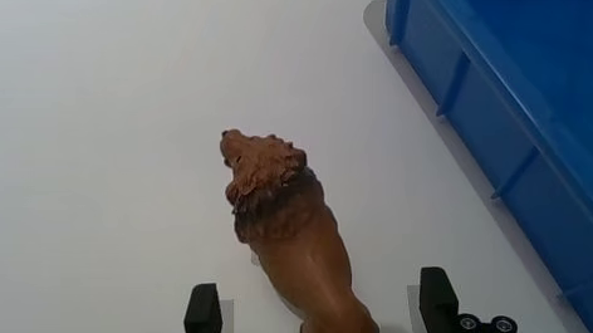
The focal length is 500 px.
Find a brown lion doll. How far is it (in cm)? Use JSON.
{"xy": [298, 251], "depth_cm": 15.0}
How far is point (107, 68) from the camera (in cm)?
25.5
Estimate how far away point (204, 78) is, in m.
0.251
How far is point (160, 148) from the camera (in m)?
0.232
